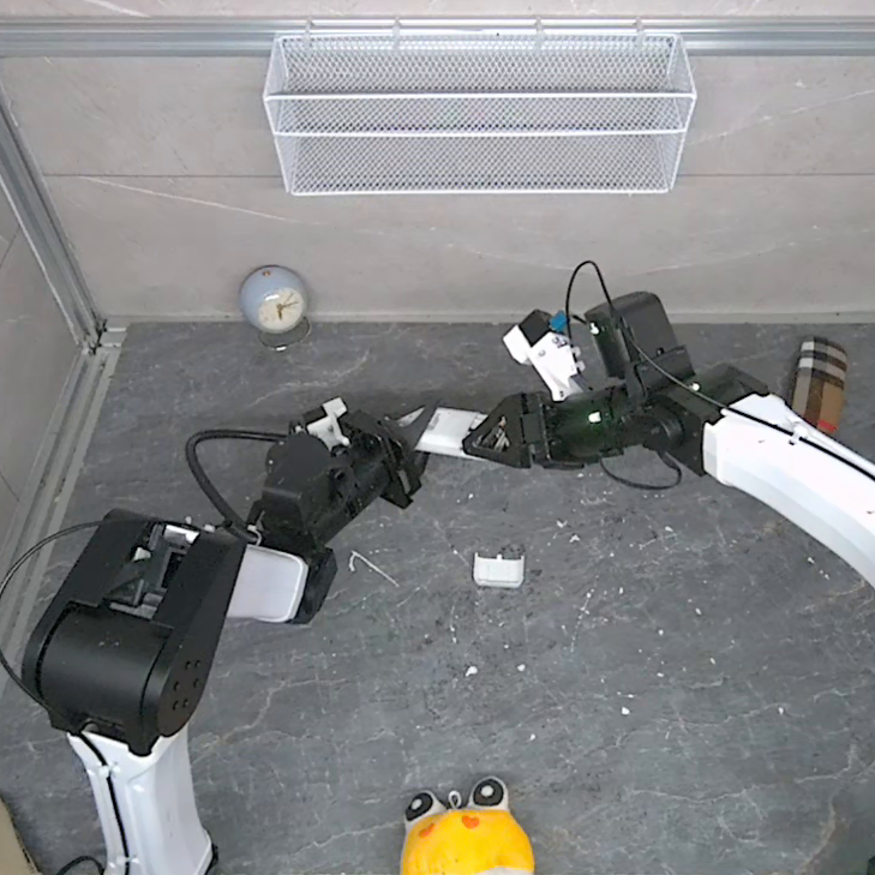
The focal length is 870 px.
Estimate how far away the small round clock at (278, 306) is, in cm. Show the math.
Opposite edges: (253, 268), (303, 344)
Actual size ≈ 11.9 cm
Size in the image = sqrt((303 - 253)^2 + (344 - 268)^2) = 91 px
Depth = focal length * actual size / size in the image = 870 * 11.9 / 91 = 113.8 cm
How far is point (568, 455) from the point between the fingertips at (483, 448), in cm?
10.2
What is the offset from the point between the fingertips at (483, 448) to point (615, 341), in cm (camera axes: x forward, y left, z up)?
-13.1, -10.8, 9.7
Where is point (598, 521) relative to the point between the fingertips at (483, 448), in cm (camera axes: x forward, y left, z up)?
17.0, -13.9, -9.6
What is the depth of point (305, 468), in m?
0.755
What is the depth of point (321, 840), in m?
0.807
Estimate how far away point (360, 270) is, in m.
1.199
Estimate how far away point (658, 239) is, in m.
1.164
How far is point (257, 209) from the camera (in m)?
1.122
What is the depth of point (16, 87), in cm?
99.2
